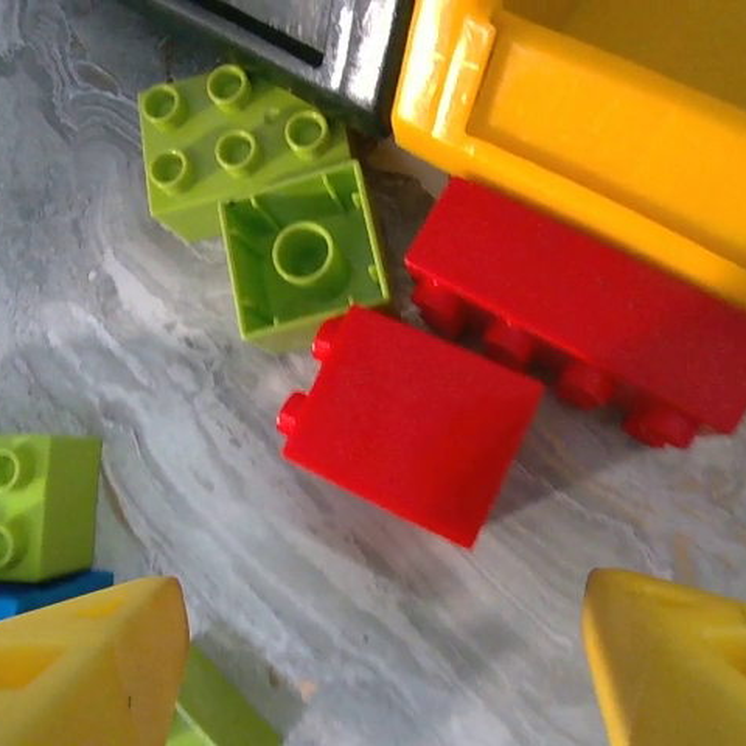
Which side of the image should the longer red lego seen at (594,319) move toward to become horizontally centred? -> Left
Which horizontal direction in the frame should the gripper slide to line up with the orange-yellow bin seen at (625,148)? -> Right
In the frame, which way do you look from the longer red lego seen at (594,319) to find the orange-yellow bin seen at (625,148): down or up? -> Up
Does the gripper overshoot the longer red lego seen at (594,319) with its fingertips when it advances 14mm in its pointing direction? True or false? -> False
